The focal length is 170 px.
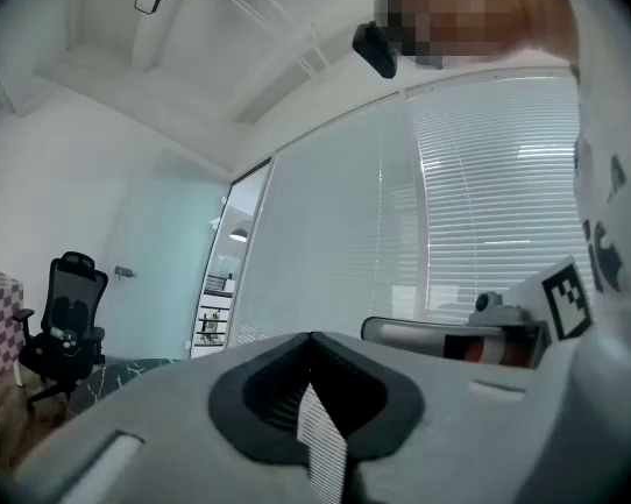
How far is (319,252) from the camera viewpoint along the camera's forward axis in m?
0.838

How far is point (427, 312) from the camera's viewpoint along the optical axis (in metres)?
0.499

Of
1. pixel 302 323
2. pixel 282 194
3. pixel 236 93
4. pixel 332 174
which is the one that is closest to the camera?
pixel 302 323

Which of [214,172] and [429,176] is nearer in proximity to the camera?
[429,176]

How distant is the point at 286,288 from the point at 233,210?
7.636 ft

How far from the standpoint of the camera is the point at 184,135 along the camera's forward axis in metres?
1.580

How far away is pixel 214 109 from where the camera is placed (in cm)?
186.0

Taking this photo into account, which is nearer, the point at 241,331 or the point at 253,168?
the point at 241,331

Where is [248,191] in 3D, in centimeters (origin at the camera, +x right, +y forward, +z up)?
(-88.5, 216.9, 80.5)

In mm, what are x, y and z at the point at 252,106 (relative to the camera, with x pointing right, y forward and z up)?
(-928, 2063, 2162)

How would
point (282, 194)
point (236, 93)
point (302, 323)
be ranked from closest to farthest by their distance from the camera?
point (302, 323)
point (282, 194)
point (236, 93)

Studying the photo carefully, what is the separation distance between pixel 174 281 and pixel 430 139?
238.7 cm

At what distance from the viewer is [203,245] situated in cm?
184.4

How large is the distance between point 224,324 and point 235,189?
1.944 m

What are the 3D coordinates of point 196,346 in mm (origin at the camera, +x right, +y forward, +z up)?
(-1575, 1903, -1265)

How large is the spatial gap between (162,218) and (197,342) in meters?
1.656

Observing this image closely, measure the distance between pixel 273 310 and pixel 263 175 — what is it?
1.503m

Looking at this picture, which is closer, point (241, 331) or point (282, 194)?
point (241, 331)

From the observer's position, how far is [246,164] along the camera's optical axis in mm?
1873

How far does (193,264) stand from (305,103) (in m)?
2.133

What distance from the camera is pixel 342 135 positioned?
3.195 feet

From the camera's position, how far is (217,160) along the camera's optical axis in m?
1.951

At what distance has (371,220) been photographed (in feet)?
2.339
